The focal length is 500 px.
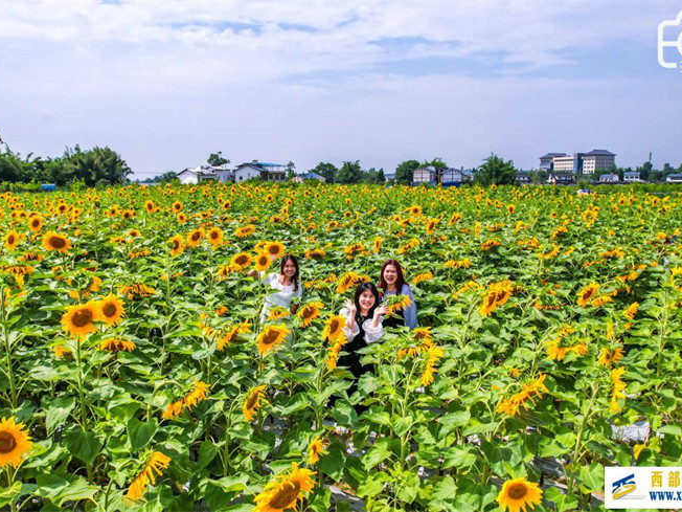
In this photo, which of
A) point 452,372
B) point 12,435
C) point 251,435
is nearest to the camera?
point 12,435

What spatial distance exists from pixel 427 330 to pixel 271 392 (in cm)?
134

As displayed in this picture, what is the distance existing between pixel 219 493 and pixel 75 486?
2.05 ft

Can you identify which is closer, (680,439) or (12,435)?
(12,435)

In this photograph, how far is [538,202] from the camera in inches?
526

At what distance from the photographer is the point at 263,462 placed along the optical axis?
3.08 metres

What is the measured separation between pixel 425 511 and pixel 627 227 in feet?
27.3

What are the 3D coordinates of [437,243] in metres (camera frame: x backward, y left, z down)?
(-7.61, -1.46, -0.19)

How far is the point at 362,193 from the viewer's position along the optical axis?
1610 cm

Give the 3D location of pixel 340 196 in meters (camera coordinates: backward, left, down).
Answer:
(-14.62, 0.02, -1.74)

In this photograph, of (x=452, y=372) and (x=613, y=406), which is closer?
(x=613, y=406)

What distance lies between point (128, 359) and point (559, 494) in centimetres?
228

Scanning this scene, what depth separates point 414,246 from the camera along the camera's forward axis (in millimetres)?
6341

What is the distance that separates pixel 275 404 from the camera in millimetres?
2841

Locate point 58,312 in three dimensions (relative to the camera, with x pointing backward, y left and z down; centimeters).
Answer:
(-387, 224, 45)

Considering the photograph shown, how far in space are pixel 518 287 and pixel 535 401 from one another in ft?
6.52

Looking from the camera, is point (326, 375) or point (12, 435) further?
point (326, 375)

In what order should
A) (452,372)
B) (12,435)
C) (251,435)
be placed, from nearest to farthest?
(12,435)
(251,435)
(452,372)

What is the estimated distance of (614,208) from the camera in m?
12.1

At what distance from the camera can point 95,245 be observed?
624cm

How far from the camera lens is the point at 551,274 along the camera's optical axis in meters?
5.70

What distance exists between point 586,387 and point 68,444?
8.34ft

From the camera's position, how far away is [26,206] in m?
11.6
